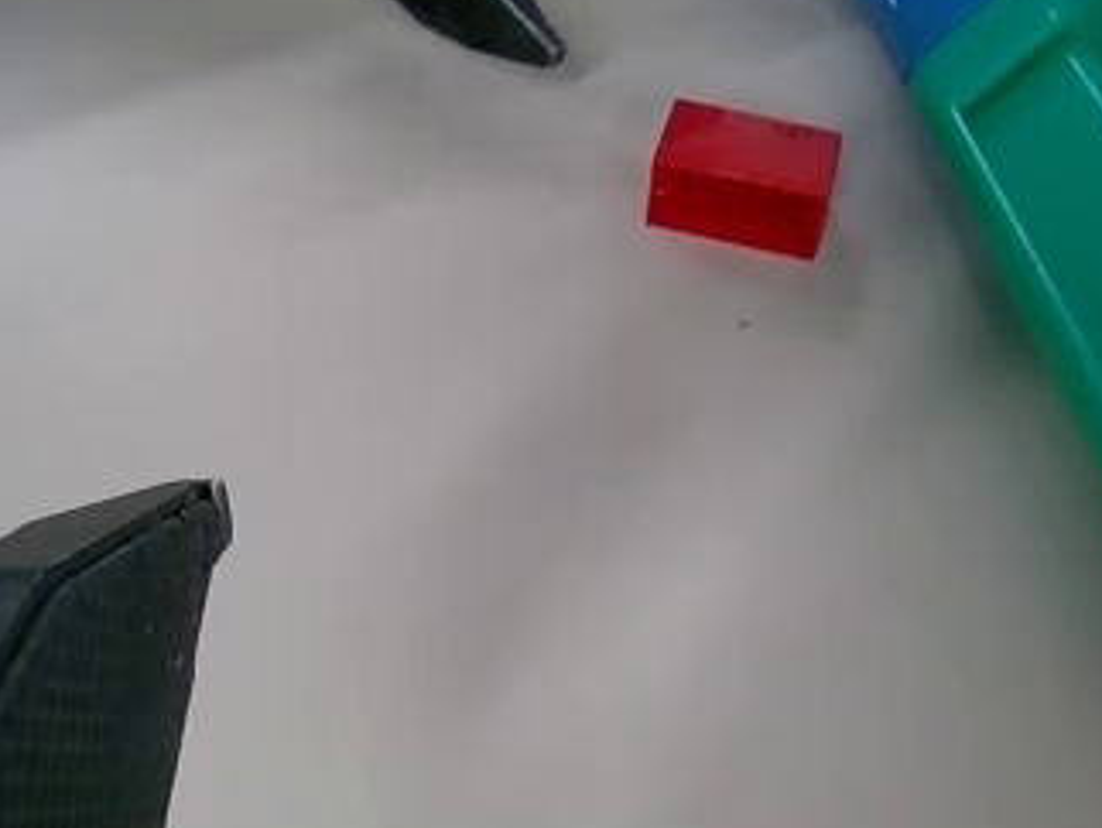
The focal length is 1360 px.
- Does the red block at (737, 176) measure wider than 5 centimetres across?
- No
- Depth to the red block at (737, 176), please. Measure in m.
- 0.242 metres
